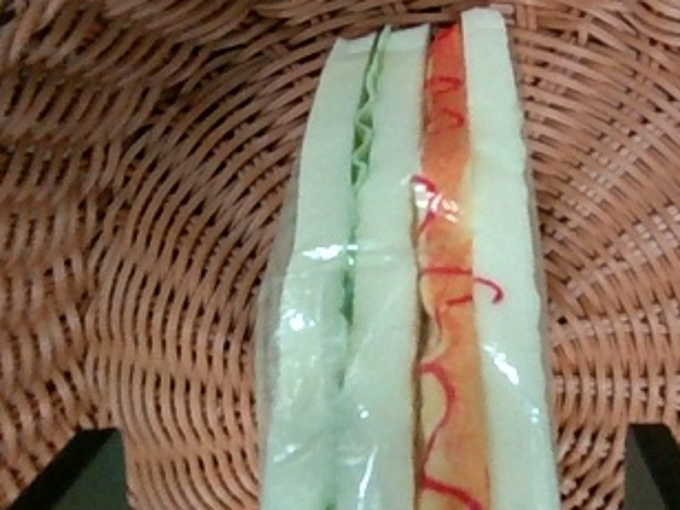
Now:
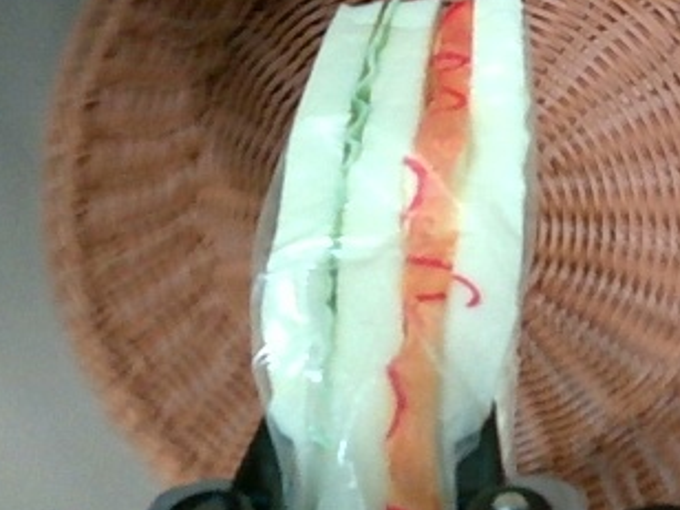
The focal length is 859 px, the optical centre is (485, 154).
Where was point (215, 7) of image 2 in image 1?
[104, 103]
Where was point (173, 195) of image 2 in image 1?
[49, 360]
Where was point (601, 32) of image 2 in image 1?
[643, 125]
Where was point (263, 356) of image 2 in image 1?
moved
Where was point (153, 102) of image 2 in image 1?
[18, 238]
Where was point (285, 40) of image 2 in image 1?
[209, 144]
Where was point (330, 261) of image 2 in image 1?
moved
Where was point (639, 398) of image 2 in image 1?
out of view
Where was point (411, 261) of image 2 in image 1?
moved
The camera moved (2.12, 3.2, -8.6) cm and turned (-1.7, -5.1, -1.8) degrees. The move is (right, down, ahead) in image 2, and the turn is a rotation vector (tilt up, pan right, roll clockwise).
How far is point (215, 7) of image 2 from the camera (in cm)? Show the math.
Match in image 1: (104, 103)
Lens distortion: small
Without the rotation = (104, 103) rotated by (1.7, 5.1, 1.8) degrees = (194, 69)
Disparity in y = 69 - 7 = 62 px
Pixels from centre = 69 - 154 = -85 px
Depth = (focal length * move down - pixels from centre * move ahead) / disparity = (859 * 3.2 - (-85) * (-8.6)) / 62 = (2748.8 - 731) / 62 = 2017.8 / 62 = 32.5 cm
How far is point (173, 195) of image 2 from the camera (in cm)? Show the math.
Match in image 1: (49, 360)
Lens distortion: small
Without the rotation = (49, 360) rotated by (1.7, 5.1, 1.8) degrees = (138, 314)
Disparity in y = 314 - 195 = 119 px
Pixels from centre = 314 - 154 = 160 px
Depth = (focal length * move down - pixels from centre * move ahead) / disparity = (859 * 3.2 - 160 * (-8.6)) / 119 = (2748.8 - (-1376)) / 119 = 4124.8 / 119 = 34.7 cm
